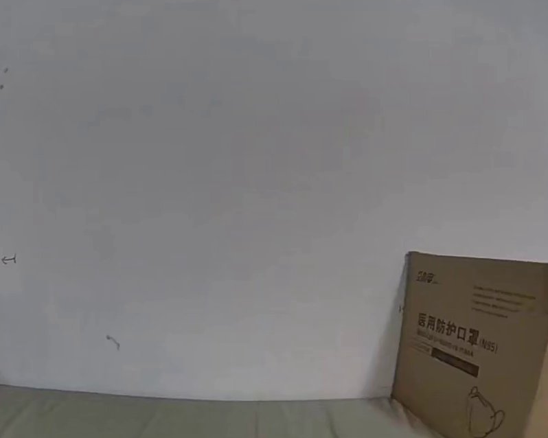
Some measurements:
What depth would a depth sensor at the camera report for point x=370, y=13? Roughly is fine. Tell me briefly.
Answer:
About 1265 millimetres from the camera.
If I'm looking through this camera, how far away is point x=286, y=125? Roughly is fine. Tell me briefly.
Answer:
Somewhere near 1170 millimetres.
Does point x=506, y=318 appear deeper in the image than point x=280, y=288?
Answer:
nope
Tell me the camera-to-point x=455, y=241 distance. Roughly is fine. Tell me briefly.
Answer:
Approximately 1296 millimetres.
